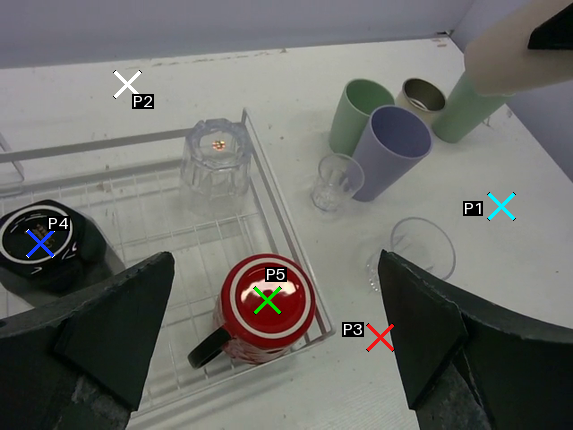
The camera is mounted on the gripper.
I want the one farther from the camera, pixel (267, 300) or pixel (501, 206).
pixel (501, 206)
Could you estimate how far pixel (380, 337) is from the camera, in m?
0.433
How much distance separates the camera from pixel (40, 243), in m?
0.246
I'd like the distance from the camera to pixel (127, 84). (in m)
0.532
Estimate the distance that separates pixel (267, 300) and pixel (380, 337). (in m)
0.209
